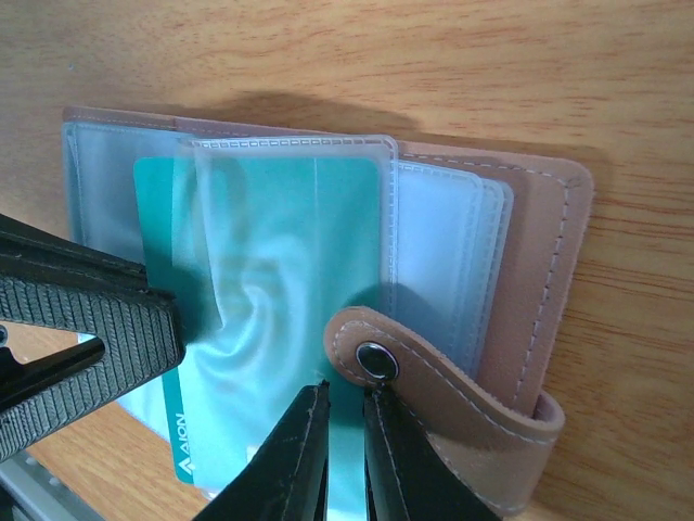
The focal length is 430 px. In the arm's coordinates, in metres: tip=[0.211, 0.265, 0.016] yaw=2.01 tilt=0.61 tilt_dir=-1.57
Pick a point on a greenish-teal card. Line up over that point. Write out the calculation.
Greenish-teal card: pixel (157, 217)
Spot straight below the gripper: (350, 405)
Error right in the image: about -0.041 m
Error up in the image: about 0.041 m
Image right, in the arm's axes = (cos(yaw), sin(yaw)) = (cos(2.01), sin(2.01)) = (-0.425, 0.905)
Image up, in the arm's axes = (-sin(yaw), cos(yaw)) = (-0.905, -0.425)
Move = error right * image right + error up * image up = -0.041 * (-0.425, 0.905) + 0.041 * (-0.905, -0.425) = (-0.020, -0.055) m
Target = tip + move = (0.211, 0.265) + (-0.020, -0.055) = (0.191, 0.210) m
Distance to move = sqrt((-0.020)^2 + (-0.055)^2) = 0.059 m
Lined up before moving (within 0.02 m)? 0.059 >= 0.02, so no
